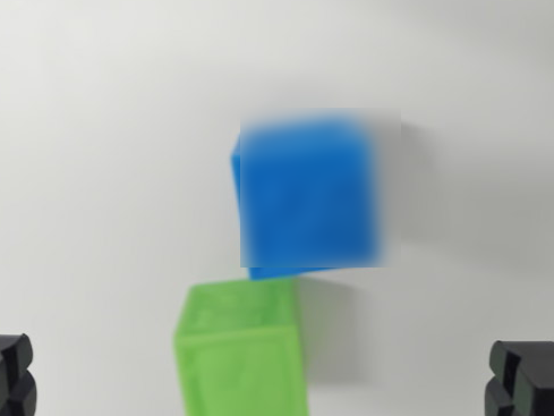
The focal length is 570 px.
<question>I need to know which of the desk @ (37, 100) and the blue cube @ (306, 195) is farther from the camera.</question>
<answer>the desk</answer>
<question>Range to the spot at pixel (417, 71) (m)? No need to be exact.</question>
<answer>0.26 m</answer>
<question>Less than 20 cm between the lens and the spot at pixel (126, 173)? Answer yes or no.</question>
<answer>no</answer>
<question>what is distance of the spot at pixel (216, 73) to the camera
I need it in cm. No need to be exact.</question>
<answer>26 cm</answer>
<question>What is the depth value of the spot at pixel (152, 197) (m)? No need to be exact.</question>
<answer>0.28 m</answer>
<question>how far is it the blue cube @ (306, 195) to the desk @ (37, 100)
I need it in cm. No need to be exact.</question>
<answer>14 cm</answer>
